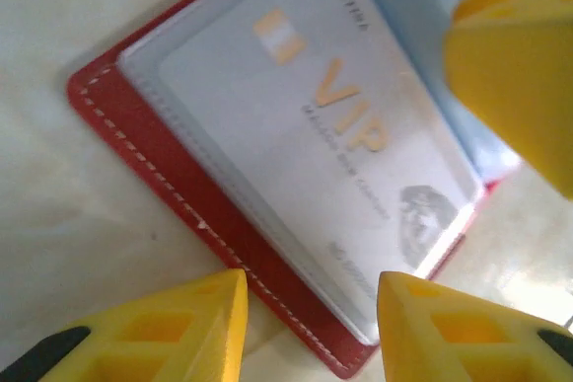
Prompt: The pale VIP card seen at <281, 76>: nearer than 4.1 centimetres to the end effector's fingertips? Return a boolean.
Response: False

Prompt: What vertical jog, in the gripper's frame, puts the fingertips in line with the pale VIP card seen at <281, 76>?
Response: 4.8 centimetres up

